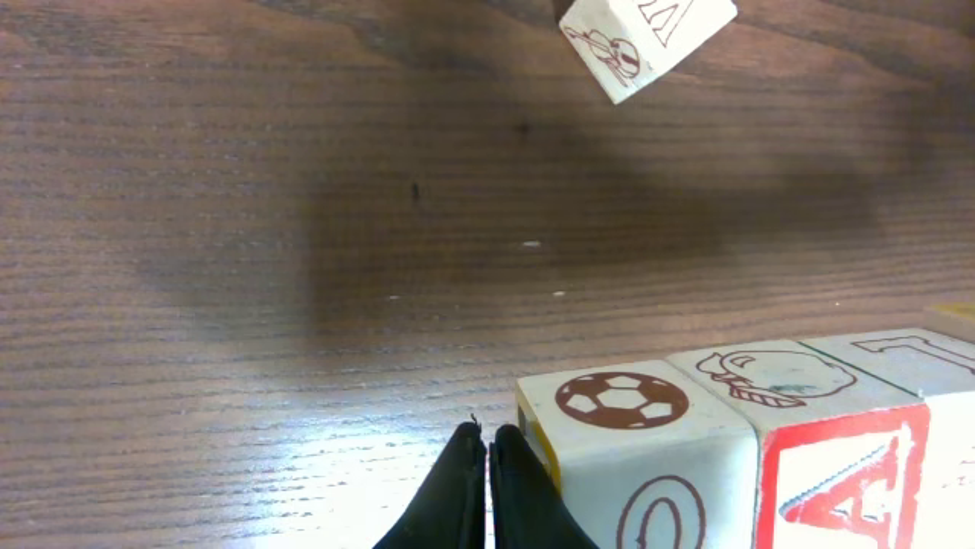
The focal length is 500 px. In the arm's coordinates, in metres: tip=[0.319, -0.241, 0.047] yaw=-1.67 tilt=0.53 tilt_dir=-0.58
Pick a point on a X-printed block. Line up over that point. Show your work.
X-printed block: pixel (634, 37)
Spot straight below the gripper: (439, 389)
Offset right in the image ≈ 0.044 m
Offset up in the image ≈ 0.096 m
Image right, in the arm's axes = (cos(yaw), sin(yaw)) = (cos(-1.67), sin(-1.67)) = (-0.099, -0.995)
Image up, in the arm's axes = (-sin(yaw), cos(yaw)) = (0.995, -0.099)
Move = offset right × image right + offset up × image up = 0.044 × (-0.099, -0.995) + 0.096 × (0.995, -0.099) = (0.091, -0.053) m
Target = tip + move = (0.319, -0.241) + (0.091, -0.053) = (0.410, -0.294) m
Distance to move = √(0.091² + (-0.053)²) = 0.105 m
Lined up to begin with (within 0.02 m)? 0.105 ≥ 0.02, so no
